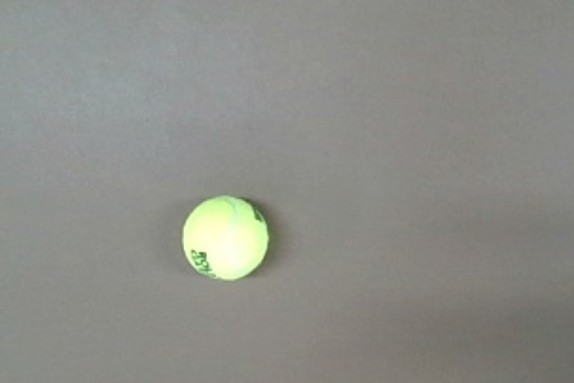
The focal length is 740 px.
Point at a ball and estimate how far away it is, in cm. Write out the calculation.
Pixel: (226, 237)
Opposite edges: (182, 237), (268, 237)
Span in the image = 268 - 182 = 86 px
Real span ≈ 6.8 cm
Distance = focal length · real span / span in the image = 740 · 6.8 / 86 = 58.5 cm
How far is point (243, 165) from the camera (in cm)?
62.6
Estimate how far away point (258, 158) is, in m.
0.625
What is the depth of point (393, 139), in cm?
62.2
